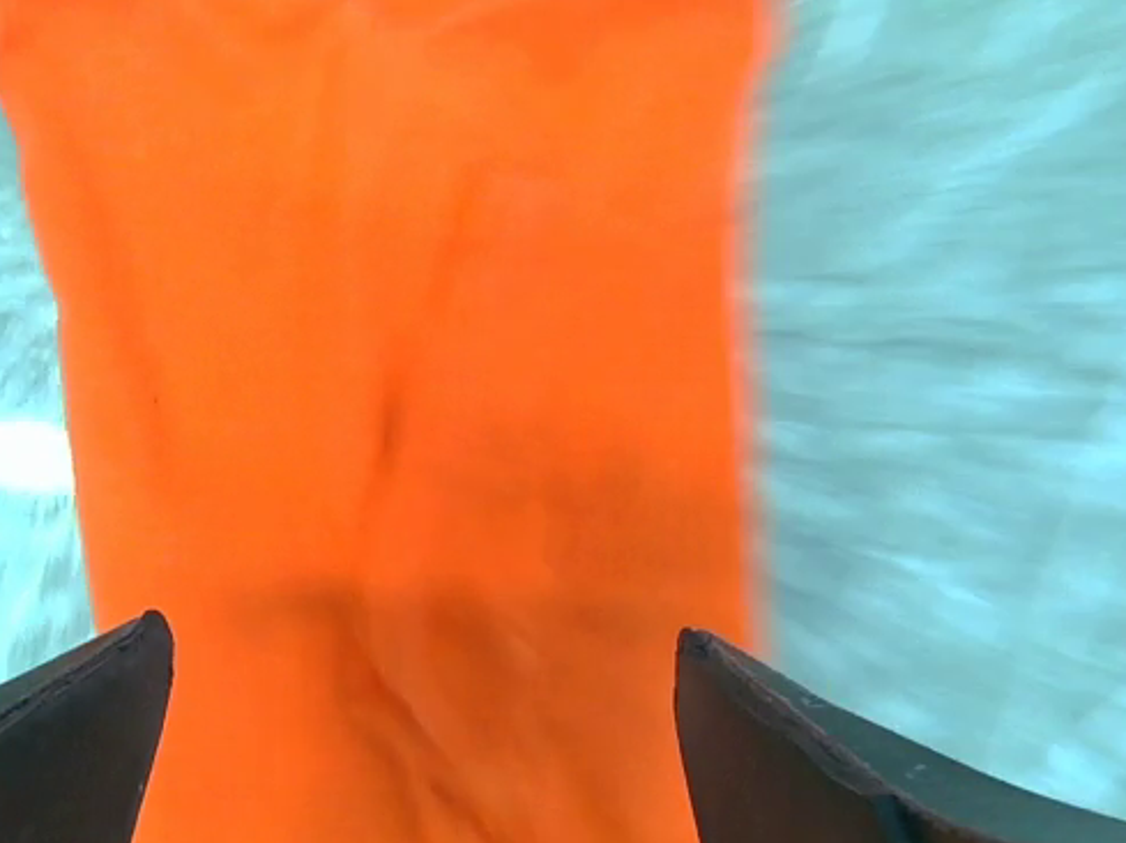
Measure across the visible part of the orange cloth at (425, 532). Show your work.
True size: about 18.2 cm
Opposite edges: (84, 532), (749, 532)
Size in pixels = 749 - 84 = 665 px
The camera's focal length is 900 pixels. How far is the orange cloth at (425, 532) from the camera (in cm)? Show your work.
Depth = focal length * true size / size in pixels = 900 * 18.2 / 665 = 24.6 cm
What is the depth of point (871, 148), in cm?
26.2
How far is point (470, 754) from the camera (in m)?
0.245
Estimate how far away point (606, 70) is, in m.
0.243
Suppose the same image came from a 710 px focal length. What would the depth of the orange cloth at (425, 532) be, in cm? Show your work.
Depth = focal length * true size / size in pixels = 710 * 18.2 / 665 = 19.4 cm
